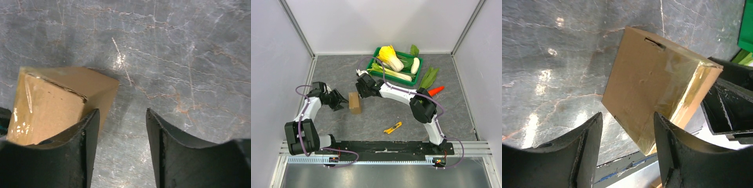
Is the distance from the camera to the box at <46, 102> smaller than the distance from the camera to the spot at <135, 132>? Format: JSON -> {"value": true}
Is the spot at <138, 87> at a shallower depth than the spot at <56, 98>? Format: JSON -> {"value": false}
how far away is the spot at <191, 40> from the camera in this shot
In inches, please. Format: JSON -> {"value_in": 7.3}
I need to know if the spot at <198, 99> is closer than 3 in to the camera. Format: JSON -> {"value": false}
